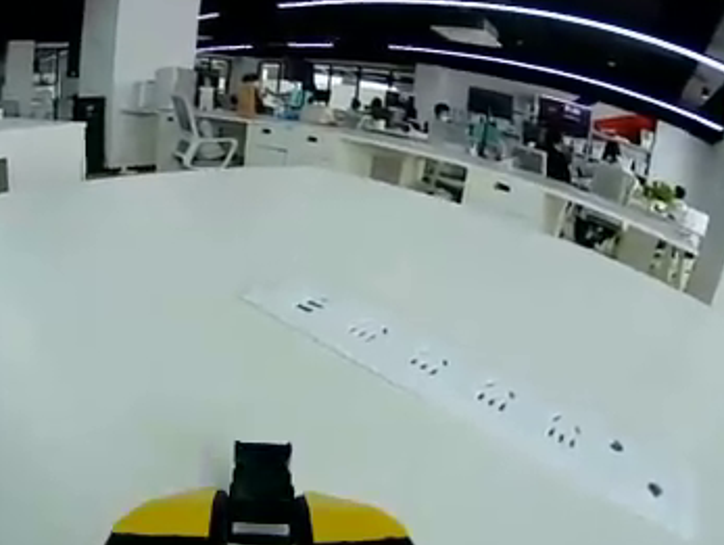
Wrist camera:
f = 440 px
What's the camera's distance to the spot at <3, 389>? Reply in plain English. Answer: The camera sees the spot at <3, 389> at a depth of 0.5 feet.
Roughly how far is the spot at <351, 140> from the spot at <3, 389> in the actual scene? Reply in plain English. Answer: Measured in 3D, the distance from the spot at <351, 140> to the spot at <3, 389> is 8.7 feet.
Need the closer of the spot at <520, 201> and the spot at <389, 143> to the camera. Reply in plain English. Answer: Out of the spot at <520, 201> and the spot at <389, 143>, closest to the camera is the spot at <520, 201>.
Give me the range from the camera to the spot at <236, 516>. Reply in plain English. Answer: The camera is separated from the spot at <236, 516> by 0.4 feet.
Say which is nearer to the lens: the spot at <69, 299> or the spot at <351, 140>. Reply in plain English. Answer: Looking at the spot at <69, 299> and the spot at <351, 140>, the camera sits closer to the spot at <69, 299>.
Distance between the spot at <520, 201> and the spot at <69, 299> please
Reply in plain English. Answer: Straight-line distance, the spot at <520, 201> to the spot at <69, 299>: 6.7 feet.
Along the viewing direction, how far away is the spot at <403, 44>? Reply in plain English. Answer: Measured from the camera, the spot at <403, 44> is 15.7 feet away.
